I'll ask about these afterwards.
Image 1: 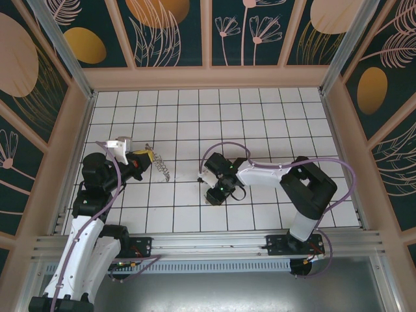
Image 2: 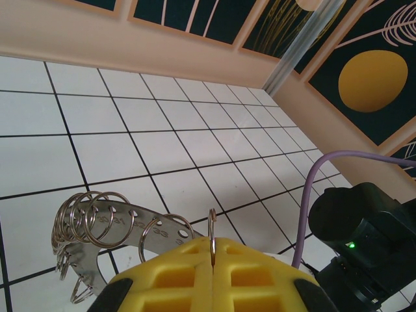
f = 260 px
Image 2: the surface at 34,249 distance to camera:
275 mm
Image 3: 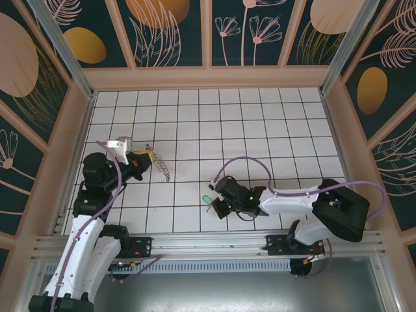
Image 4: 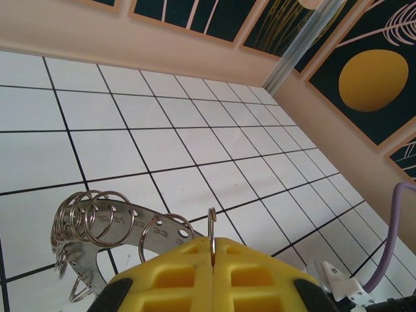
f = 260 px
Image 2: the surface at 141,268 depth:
69 mm
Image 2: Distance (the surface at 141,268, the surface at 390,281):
281 mm
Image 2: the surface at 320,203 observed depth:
267 mm
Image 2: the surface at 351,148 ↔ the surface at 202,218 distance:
608 mm
